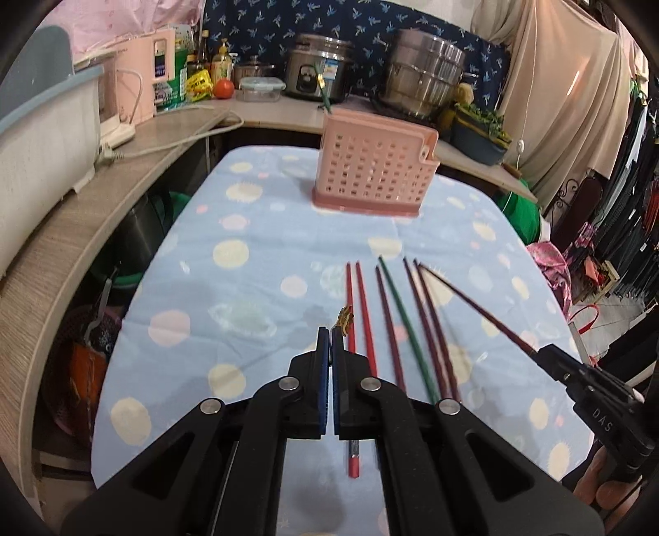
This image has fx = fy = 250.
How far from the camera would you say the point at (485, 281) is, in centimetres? 33.6 cm, roughly.
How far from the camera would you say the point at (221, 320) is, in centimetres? 23.3 cm, roughly.
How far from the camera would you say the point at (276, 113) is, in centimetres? 60.1 cm, roughly.
